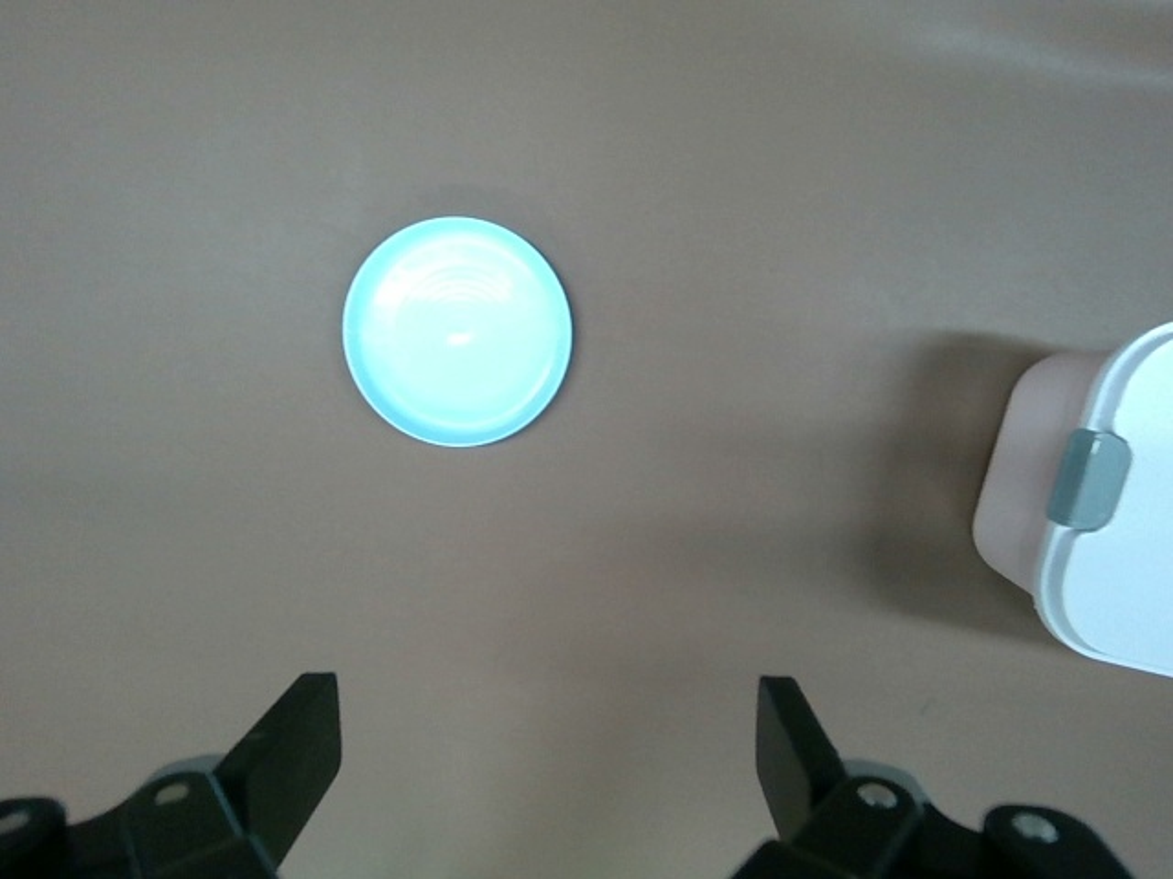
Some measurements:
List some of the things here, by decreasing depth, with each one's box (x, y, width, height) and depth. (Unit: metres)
1. light blue round lid: [343, 218, 229, 229], 0.586 m
2. white plastic food container: [973, 324, 200, 352], 0.461 m

